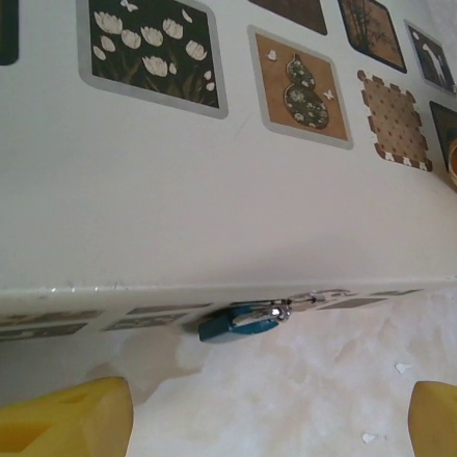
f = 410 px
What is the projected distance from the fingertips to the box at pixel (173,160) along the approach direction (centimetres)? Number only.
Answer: 3
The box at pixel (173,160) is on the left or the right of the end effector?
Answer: left
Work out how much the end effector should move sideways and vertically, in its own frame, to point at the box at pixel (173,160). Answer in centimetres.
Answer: left by 2, up by 5
